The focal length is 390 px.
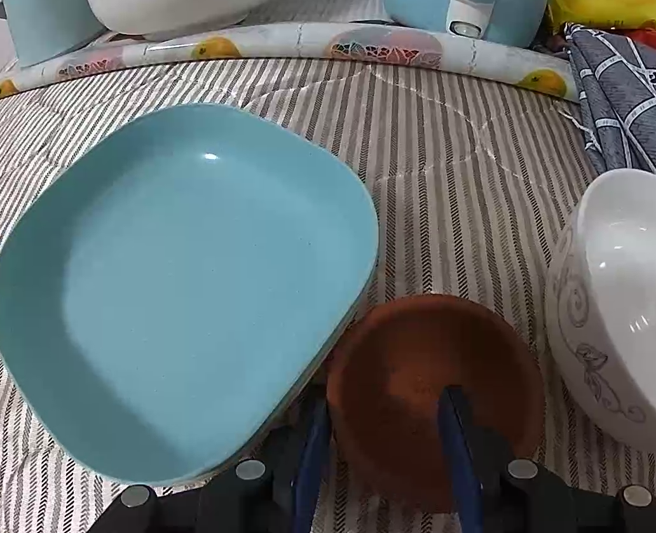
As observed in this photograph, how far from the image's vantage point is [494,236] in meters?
0.18

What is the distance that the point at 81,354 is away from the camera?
132 mm

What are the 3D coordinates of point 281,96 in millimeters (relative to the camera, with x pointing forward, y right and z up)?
(236, -32, 109)

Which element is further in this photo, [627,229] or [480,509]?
[627,229]

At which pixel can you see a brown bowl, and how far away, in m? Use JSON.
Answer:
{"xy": [429, 382], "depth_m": 0.131}

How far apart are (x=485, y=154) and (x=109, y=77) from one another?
11.87 inches

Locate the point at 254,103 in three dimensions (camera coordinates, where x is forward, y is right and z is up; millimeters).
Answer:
(232, -49, 103)

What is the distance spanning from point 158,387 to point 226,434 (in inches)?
1.28

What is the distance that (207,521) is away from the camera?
0.06 m

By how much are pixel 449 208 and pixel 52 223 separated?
0.19 metres

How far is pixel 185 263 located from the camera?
15.3 cm

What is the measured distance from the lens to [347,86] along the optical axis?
243 millimetres

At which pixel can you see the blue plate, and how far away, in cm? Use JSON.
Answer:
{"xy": [181, 288], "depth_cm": 14.8}

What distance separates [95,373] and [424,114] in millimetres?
226

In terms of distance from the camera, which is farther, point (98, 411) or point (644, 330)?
point (644, 330)

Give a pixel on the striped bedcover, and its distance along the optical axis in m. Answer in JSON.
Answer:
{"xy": [455, 160], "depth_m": 0.209}

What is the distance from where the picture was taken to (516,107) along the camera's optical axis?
0.797 feet

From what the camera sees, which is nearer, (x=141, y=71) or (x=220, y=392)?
(x=220, y=392)

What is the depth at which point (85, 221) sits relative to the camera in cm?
15.7

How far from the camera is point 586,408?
0.11 m
